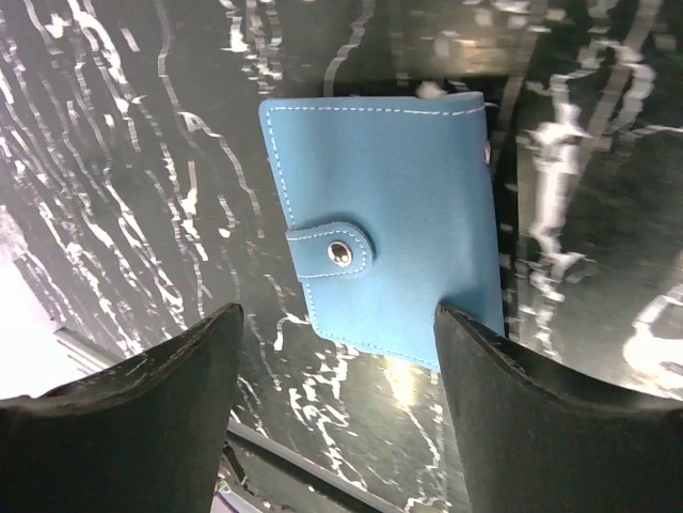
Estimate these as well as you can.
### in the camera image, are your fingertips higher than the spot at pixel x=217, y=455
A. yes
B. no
A

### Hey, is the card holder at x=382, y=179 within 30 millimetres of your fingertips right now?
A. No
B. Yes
A

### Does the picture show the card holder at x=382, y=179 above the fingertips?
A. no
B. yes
B

